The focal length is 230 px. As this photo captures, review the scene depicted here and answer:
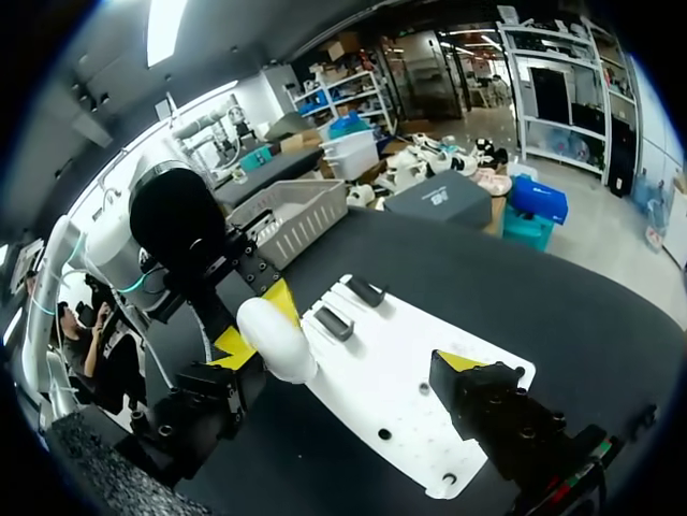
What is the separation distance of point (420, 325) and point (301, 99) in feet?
17.029

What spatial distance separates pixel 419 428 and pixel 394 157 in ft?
4.579

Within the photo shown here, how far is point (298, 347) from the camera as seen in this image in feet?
0.366

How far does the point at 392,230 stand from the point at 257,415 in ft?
1.244

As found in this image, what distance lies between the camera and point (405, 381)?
0.211 meters

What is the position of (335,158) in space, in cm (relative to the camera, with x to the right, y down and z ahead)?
(-9.9, -86.2, 160.4)

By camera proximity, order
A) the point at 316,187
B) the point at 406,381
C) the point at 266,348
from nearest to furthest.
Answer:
the point at 266,348 → the point at 406,381 → the point at 316,187

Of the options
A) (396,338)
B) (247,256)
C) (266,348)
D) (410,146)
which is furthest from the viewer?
(410,146)

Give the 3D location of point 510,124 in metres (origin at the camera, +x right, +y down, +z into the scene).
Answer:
(3.094, -2.783, 2.809)

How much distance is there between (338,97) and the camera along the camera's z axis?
10.474 feet

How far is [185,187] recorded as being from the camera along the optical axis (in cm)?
12.0

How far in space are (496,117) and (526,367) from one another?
543.7 cm

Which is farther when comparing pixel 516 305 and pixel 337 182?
pixel 337 182

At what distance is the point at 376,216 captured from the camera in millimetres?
472

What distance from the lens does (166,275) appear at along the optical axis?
5.57 inches

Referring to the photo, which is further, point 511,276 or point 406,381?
point 511,276

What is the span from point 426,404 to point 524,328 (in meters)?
0.144

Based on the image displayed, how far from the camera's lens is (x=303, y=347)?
0.372 feet

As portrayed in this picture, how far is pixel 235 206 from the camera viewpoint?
1148 millimetres

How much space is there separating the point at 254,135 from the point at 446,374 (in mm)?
1626

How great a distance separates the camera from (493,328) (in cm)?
21.8

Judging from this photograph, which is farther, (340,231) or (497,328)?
(340,231)

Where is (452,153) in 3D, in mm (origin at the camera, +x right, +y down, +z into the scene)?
(410, -460, 740)
